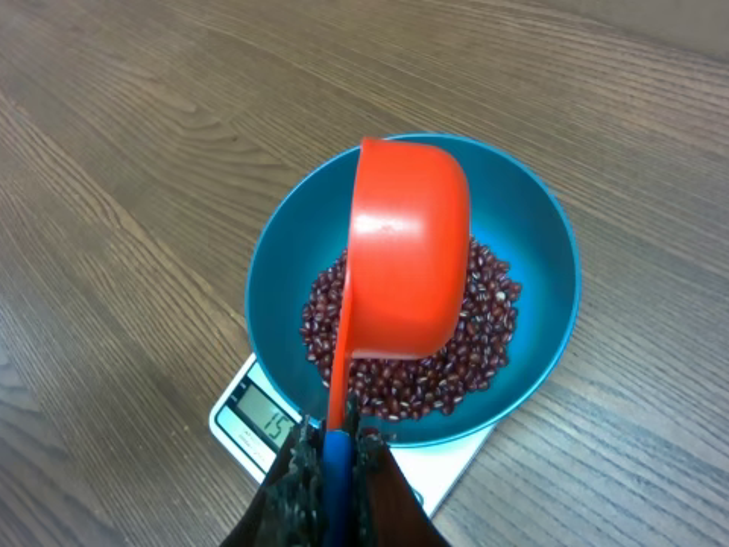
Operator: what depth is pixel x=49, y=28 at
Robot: The camera is 0.623 meters from pixel x=49, y=28.
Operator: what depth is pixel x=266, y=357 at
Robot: The camera is 0.252 meters from pixel x=266, y=357.
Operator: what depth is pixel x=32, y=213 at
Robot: The camera is 0.485 meters from pixel x=32, y=213.
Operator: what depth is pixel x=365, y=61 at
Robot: The camera is 0.458 meters from pixel x=365, y=61.
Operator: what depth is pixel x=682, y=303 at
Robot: The camera is 0.308 meters from pixel x=682, y=303.
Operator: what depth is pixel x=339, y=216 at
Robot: The camera is 0.312 meters from pixel x=339, y=216.
